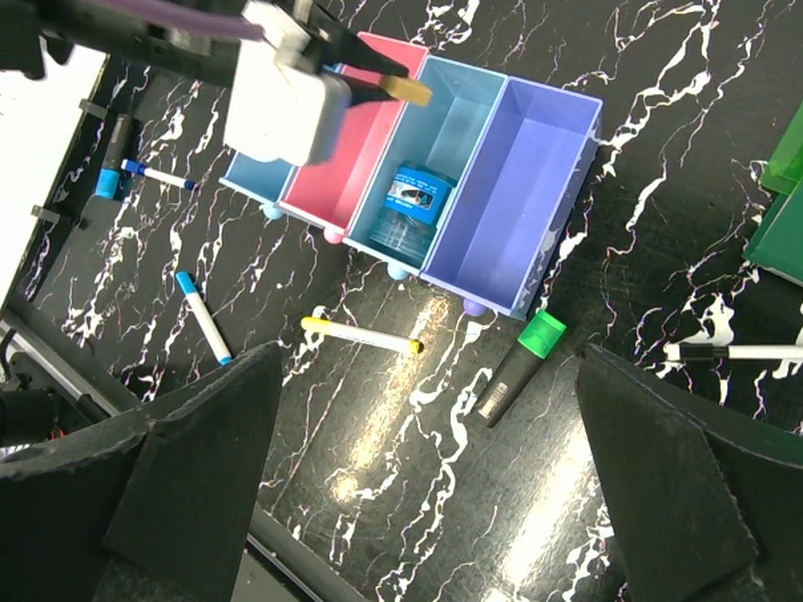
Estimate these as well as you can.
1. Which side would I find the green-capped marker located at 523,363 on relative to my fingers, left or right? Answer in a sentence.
I'd say right.
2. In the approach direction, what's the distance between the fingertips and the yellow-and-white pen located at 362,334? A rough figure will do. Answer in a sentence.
I'd say 0.20 m.
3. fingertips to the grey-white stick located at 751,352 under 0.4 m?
Yes.
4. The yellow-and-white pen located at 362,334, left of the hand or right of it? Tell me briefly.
Left!
